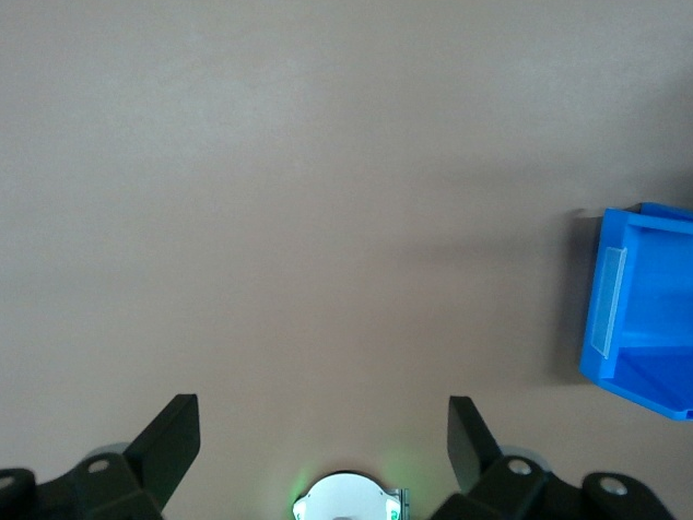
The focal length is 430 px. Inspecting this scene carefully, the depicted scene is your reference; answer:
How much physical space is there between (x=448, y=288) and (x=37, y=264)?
62.4cm

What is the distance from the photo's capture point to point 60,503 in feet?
0.33

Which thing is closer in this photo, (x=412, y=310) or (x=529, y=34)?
(x=529, y=34)

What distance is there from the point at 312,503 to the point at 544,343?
1.554 ft

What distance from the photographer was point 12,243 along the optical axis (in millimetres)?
640

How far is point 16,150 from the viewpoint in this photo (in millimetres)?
601

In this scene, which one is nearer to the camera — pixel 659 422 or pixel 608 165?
pixel 608 165

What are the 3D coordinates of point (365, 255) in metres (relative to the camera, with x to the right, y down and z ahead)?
(0.028, -0.007, 0.613)

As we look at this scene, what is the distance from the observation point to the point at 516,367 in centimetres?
64.9

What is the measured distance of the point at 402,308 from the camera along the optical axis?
2.076 ft

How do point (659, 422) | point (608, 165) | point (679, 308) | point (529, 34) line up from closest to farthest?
1. point (529, 34)
2. point (608, 165)
3. point (679, 308)
4. point (659, 422)

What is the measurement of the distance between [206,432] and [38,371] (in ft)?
0.96

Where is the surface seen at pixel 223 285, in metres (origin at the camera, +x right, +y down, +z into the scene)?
(-0.185, 0.039, 0.639)

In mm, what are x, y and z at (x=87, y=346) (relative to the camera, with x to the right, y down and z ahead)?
(-418, 141, 682)

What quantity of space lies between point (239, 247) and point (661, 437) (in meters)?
0.73

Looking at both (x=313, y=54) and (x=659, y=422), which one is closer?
(x=313, y=54)

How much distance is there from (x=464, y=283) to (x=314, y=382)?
0.28 metres

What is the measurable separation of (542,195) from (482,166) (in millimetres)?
93

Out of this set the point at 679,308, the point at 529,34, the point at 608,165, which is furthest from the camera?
the point at 679,308

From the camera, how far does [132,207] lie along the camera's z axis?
0.61 m

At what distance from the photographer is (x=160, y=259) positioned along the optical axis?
2.078 ft

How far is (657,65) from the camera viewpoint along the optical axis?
523 millimetres

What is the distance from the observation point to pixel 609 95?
53.6cm
